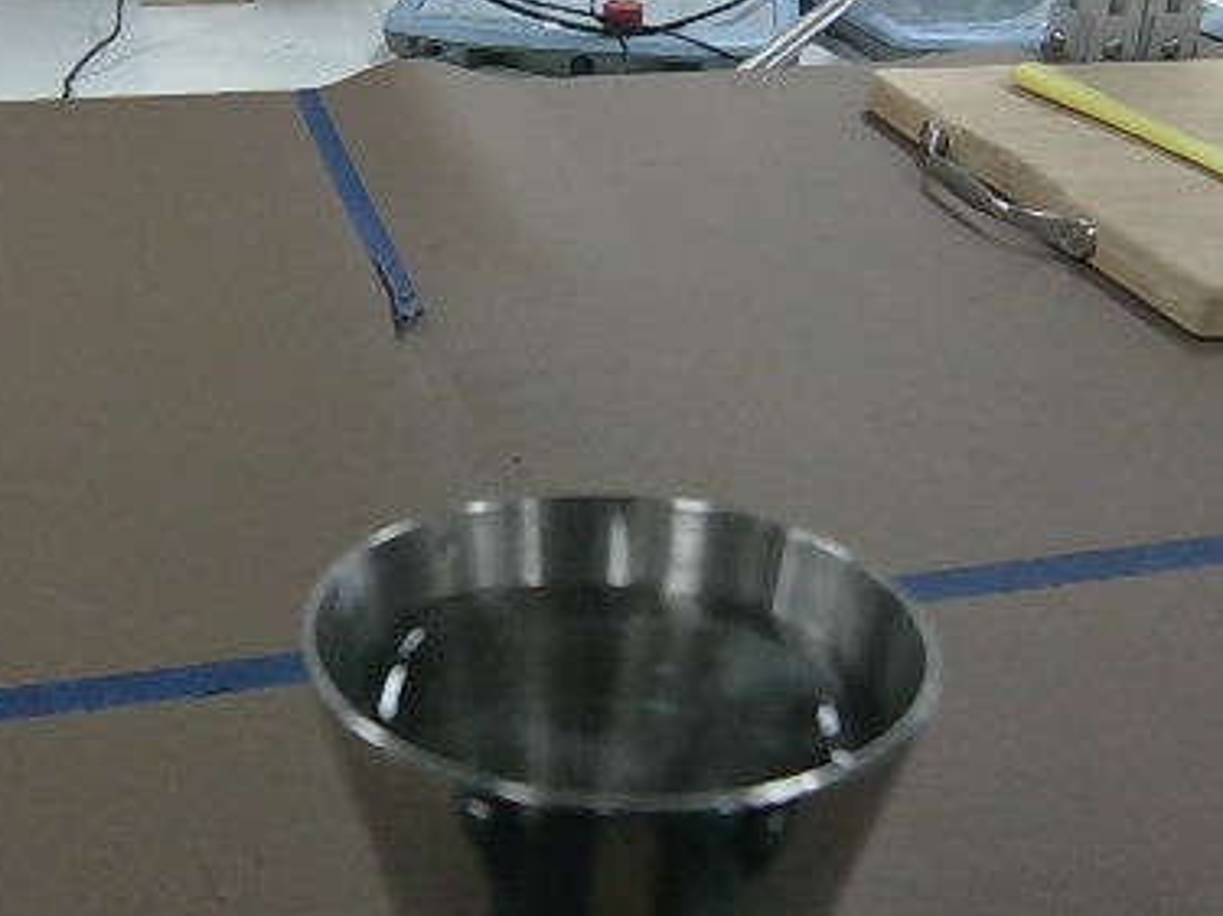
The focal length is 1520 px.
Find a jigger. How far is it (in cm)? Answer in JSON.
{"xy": [627, 715], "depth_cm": 13.9}
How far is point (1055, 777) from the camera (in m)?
0.285
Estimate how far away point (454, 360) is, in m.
0.436
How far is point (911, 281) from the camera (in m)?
0.495
